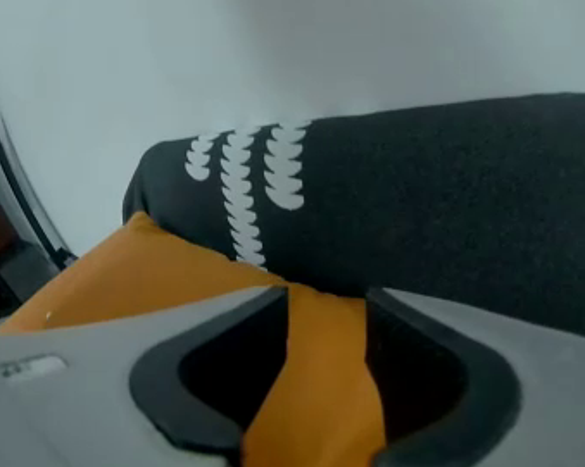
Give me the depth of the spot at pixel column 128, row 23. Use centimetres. 29.2 cm
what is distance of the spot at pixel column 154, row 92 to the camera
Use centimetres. 35.8 cm
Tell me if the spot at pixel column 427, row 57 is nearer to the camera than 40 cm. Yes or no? Yes
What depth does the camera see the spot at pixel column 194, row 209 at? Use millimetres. 344 mm
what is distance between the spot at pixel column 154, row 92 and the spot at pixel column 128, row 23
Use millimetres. 123 mm
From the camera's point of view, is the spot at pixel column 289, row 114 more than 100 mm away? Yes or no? Yes
